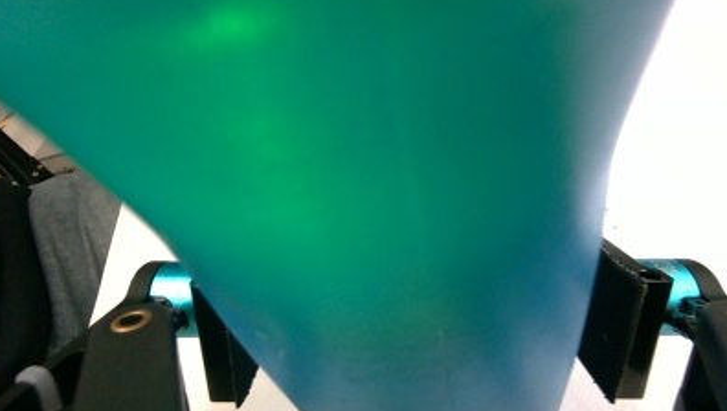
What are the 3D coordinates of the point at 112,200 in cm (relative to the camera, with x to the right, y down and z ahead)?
(-23.0, -0.4, 36.7)

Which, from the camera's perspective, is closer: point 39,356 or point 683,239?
point 683,239

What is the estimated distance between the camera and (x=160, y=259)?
21.9 centimetres

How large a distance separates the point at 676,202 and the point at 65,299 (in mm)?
398

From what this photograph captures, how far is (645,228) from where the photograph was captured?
0.567 ft

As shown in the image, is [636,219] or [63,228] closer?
[636,219]

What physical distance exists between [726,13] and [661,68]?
0.079 meters

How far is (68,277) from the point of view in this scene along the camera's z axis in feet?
1.050

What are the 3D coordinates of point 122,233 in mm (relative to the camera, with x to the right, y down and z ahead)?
(-146, 17, 241)

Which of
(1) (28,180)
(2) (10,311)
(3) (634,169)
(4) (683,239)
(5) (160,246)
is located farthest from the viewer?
(1) (28,180)

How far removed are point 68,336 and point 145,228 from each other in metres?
0.129

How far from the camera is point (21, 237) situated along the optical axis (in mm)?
314

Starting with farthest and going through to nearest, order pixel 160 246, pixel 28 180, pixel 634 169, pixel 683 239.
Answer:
pixel 28 180
pixel 160 246
pixel 634 169
pixel 683 239

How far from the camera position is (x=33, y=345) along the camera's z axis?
27.1 cm

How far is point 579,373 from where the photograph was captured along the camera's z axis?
13.8 centimetres

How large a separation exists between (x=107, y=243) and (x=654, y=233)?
39.2 centimetres

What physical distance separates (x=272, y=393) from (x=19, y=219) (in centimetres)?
30.9

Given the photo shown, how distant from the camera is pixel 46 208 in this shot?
1.164 ft

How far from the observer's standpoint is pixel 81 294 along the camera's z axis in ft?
1.041

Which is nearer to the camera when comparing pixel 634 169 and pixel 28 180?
pixel 634 169

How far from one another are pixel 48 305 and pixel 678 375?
376 mm

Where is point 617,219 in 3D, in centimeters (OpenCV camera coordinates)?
(11.5, 0.6, 17.9)

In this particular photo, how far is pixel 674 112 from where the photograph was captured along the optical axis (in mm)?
216
